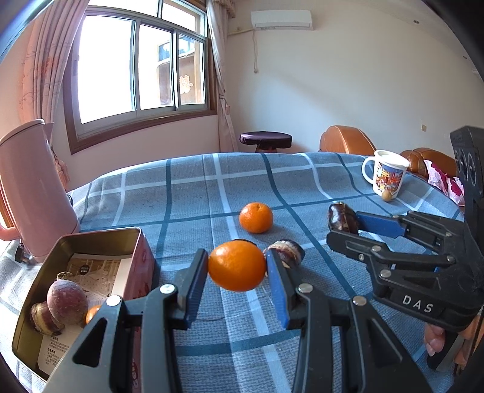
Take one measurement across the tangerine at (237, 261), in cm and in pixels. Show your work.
Physical size ≈ 3.4 cm
Opposite edges: (237, 239), (237, 291)
Size in pixels = 291 - 239 = 52 px
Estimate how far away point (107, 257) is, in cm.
20.8
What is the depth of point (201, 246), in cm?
23.7
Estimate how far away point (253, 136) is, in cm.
194.5
